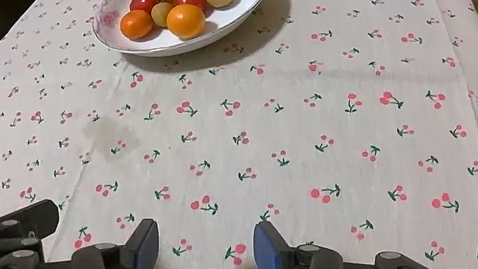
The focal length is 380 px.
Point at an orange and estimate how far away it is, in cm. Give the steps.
Location: (185, 20)
Opposite edges: (166, 21), (205, 21)
Span in pixels = 205 - 166 = 39 px
Real span ≈ 3.6 cm
Depth = focal length × real span / span in pixels = 380 × 3.6 / 39 = 35.1 cm
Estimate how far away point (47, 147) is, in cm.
32.9
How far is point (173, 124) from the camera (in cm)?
30.4
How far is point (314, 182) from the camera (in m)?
0.242
